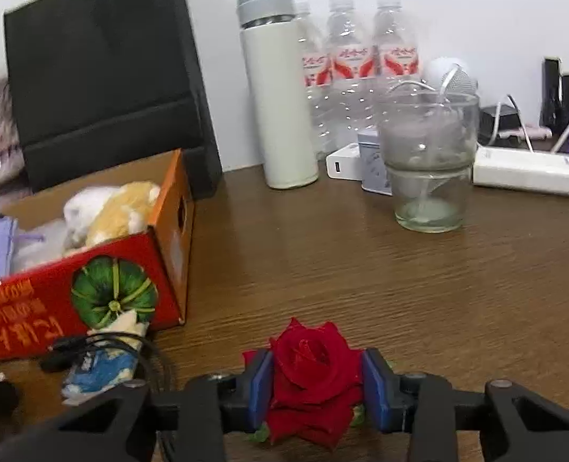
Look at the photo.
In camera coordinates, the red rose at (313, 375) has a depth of 0.126 m.
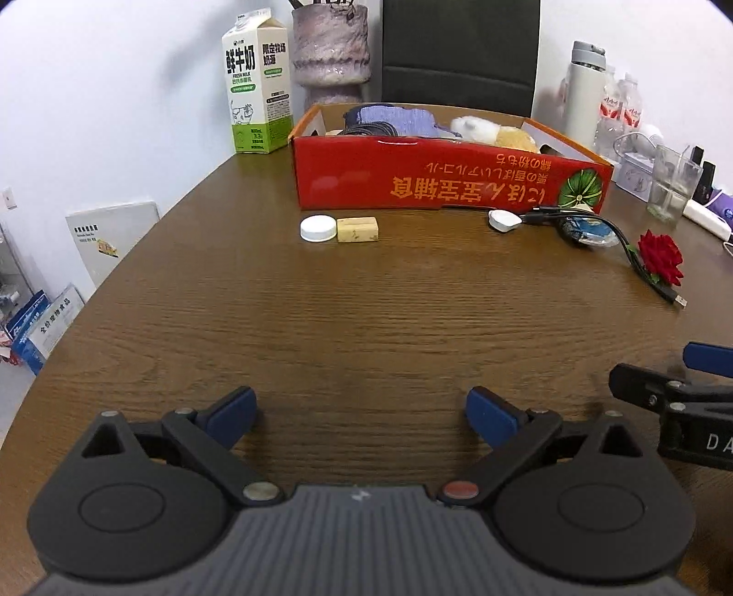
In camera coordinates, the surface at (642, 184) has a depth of 0.392 m.
